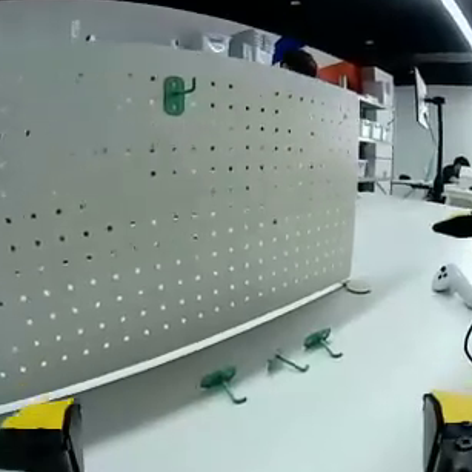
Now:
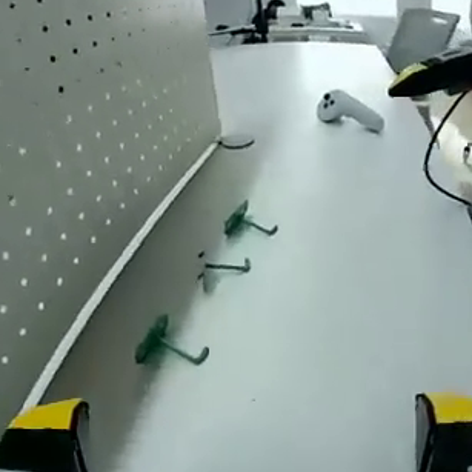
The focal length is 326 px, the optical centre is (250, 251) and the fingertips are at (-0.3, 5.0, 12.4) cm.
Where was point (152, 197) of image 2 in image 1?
[257, 309]
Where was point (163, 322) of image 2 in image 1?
[231, 372]
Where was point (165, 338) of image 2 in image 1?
[227, 382]
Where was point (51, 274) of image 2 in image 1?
[162, 319]
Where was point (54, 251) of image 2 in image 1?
[172, 307]
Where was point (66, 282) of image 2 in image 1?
[170, 329]
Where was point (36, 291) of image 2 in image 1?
[148, 322]
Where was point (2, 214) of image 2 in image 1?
[149, 269]
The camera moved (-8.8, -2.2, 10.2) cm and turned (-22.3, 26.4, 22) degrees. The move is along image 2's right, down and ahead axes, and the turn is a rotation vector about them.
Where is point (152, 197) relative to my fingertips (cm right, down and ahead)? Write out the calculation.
In image 1: (257, 309)
Lens distortion: too large to triangulate
Depth by eye ~ 34.5 cm
Right of the camera ~ -10.8 cm
Down from the camera ~ -5.9 cm
From the fingertips = (right, down, depth) - fingertips = (-10.8, -5.9, 34.5) - (-0.3, 5.0, 12.4) = (-10.5, -10.9, 22.1) cm
Is that point where the fingertips would close? no
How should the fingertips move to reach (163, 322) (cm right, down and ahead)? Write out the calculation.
In image 1: (231, 372)
Lens distortion: too large to triangulate
Depth by eye ~ 23.6 cm
Right of the camera ~ -6.5 cm
Down from the camera ~ 5.3 cm
From the fingertips = (right, down, depth) - fingertips = (-6.5, 5.3, 23.6) - (-0.3, 5.0, 12.4) = (-6.2, 0.3, 11.2) cm
Is that point where the fingertips would close? no
